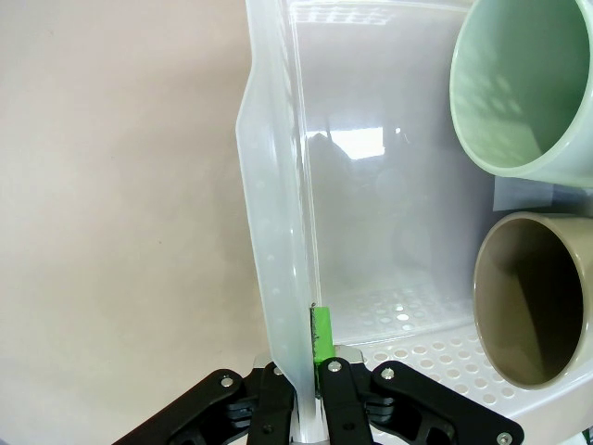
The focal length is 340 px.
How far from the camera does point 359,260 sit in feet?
0.600

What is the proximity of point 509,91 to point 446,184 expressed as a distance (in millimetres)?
65

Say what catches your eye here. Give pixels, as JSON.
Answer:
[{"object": "green cup", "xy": [528, 83]}]

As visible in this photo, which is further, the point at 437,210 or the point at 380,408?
the point at 437,210

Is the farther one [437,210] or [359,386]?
[437,210]

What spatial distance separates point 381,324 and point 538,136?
5.71 inches

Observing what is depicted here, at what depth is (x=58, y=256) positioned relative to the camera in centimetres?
16.8

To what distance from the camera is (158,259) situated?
6.80 inches

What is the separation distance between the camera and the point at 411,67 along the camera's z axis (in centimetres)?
15.3

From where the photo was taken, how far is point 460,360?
17.5cm

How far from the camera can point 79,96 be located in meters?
0.142

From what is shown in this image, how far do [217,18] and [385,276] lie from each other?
0.542 feet

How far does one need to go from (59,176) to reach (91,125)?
1.38 inches

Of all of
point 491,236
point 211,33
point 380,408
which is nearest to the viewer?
point 380,408

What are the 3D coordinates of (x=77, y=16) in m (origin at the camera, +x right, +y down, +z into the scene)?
(-0.112, -0.113, 0.126)

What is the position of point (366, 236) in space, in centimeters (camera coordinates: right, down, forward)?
(4.2, 0.4, 17.8)

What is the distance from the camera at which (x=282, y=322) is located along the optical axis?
92 mm

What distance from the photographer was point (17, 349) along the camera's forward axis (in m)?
0.186
